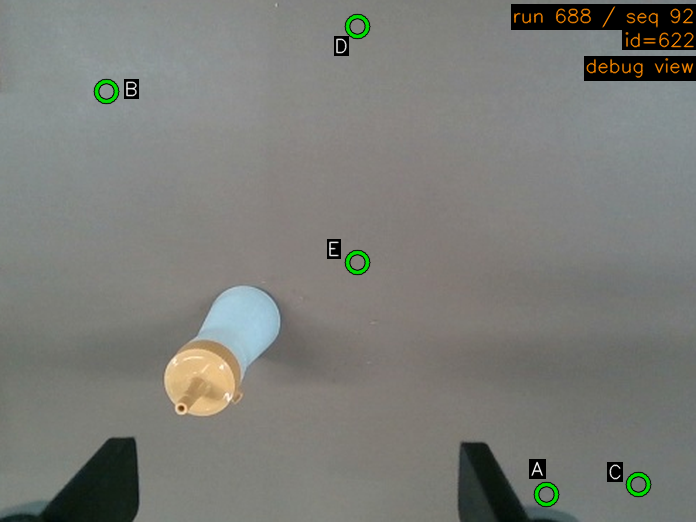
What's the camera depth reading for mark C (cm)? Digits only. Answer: 57.4
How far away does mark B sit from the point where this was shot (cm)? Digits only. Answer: 51.0
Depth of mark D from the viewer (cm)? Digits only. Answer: 49.2
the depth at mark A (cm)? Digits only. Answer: 58.0
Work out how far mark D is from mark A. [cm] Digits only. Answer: 50.9
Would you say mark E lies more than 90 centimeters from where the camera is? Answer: no
